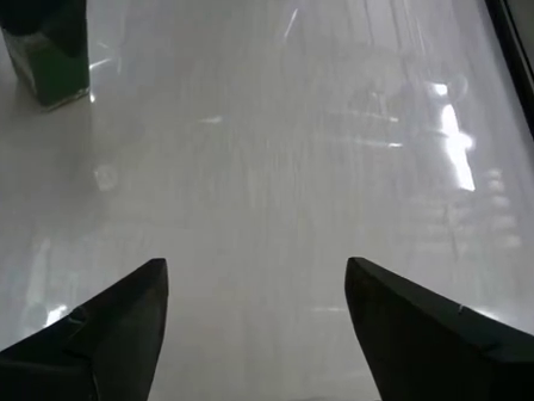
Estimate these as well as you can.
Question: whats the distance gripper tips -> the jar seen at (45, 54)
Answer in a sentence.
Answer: The distance from the fingertips to the jar seen at (45, 54) is 0.215 m.

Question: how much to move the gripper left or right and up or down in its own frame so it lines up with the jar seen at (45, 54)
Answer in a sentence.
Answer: Aligning the claw with the jar seen at (45, 54) in the end effector's frame takes 0.125 m left and 0.064 m up.

